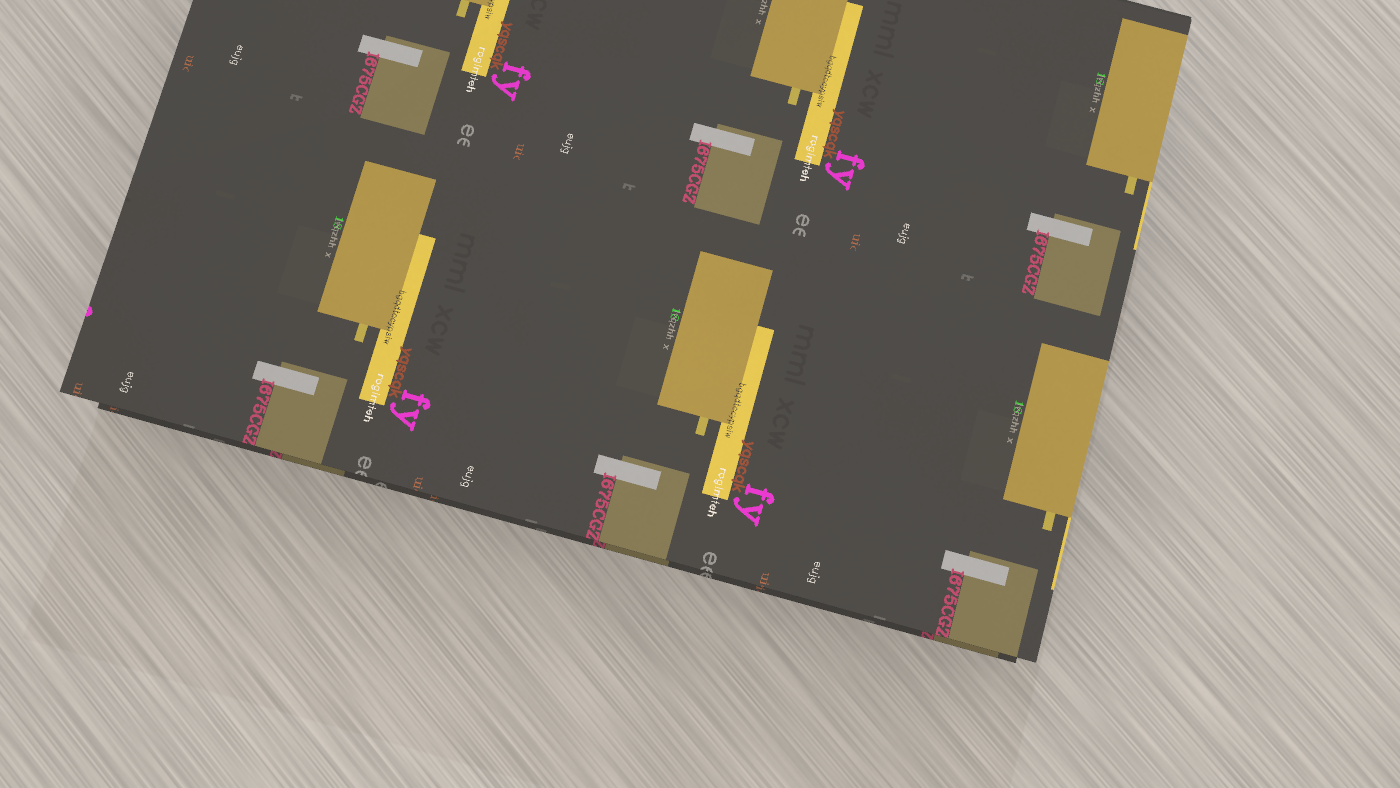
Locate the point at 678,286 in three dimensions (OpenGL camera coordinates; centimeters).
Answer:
(-0.4, 2.1, -33.2)

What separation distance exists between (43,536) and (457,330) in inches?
3.81

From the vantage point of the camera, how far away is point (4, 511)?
1.137 ft

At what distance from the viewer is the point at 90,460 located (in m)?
0.348

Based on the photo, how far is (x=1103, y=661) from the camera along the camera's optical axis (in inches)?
13.46

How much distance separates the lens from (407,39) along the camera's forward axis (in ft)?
1.114

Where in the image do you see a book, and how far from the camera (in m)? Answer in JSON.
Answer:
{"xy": [660, 274], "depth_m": 0.332}

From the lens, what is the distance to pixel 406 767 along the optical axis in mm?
339

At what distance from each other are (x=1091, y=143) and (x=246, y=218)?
0.547 ft

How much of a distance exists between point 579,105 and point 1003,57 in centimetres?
8.5

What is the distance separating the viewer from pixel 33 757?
339 millimetres

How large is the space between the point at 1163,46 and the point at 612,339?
12.4 centimetres

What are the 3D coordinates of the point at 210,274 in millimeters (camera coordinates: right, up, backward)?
(-95, 23, -332)

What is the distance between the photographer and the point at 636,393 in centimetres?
32.8

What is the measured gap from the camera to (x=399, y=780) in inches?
13.31
